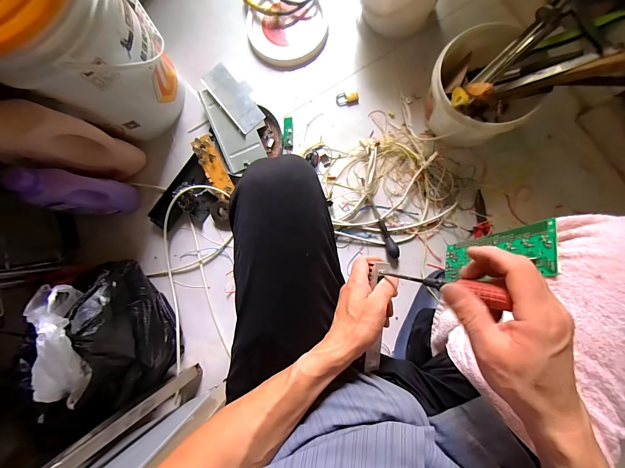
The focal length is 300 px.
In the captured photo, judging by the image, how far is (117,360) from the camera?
610 mm

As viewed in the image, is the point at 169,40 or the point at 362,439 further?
the point at 169,40

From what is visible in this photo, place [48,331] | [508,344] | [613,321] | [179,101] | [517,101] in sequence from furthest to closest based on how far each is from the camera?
1. [179,101]
2. [517,101]
3. [48,331]
4. [613,321]
5. [508,344]

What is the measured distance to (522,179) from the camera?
74.7 centimetres

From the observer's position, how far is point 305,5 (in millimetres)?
805

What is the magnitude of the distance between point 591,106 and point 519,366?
816 millimetres

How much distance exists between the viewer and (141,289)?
2.340ft

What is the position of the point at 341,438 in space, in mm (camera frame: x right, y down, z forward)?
(26, 187, 269)

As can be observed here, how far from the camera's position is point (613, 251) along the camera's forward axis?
313mm

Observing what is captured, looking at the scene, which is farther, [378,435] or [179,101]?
[179,101]

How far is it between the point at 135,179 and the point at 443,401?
0.913 metres

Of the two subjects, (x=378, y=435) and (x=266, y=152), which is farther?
(x=266, y=152)

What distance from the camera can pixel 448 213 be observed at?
2.439ft

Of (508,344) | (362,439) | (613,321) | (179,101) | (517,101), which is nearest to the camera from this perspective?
(508,344)

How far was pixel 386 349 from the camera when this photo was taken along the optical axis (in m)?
0.728

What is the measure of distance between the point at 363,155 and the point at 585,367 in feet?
1.966

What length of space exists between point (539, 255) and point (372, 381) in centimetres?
25.7

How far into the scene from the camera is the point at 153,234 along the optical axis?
0.821 m

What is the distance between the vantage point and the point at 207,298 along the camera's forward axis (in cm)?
78.6

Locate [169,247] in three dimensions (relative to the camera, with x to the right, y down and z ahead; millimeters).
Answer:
(-390, 36, 809)

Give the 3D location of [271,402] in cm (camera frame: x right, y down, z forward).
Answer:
(-4.6, 18.6, 32.7)

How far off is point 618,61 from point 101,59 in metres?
0.920

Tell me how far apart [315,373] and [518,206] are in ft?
2.285
